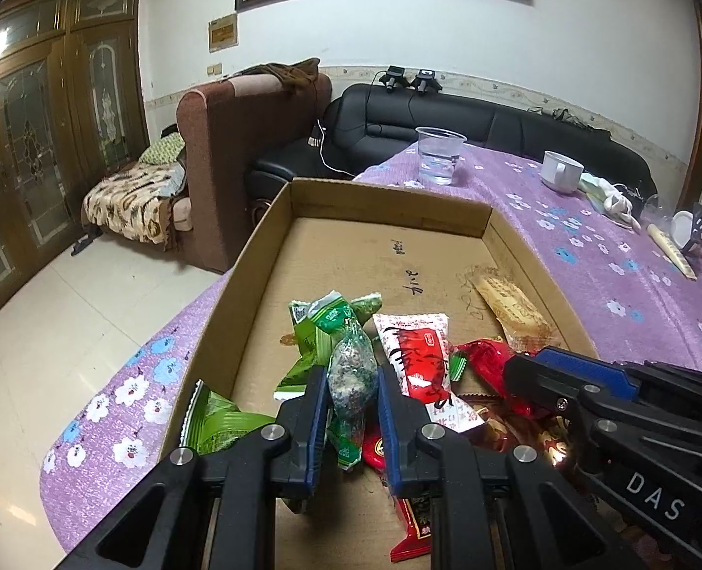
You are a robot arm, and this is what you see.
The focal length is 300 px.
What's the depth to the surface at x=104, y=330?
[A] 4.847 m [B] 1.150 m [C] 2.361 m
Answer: [B] 1.150 m
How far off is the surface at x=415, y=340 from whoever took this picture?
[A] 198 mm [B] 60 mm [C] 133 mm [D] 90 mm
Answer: [C] 133 mm
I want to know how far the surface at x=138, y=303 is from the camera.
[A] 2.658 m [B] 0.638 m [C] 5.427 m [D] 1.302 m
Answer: [D] 1.302 m
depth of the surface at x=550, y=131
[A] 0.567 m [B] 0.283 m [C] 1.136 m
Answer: [C] 1.136 m
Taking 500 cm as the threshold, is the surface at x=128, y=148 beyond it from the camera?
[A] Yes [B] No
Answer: [B] No
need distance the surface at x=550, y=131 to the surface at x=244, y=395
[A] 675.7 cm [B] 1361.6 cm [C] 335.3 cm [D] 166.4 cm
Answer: [D] 166.4 cm
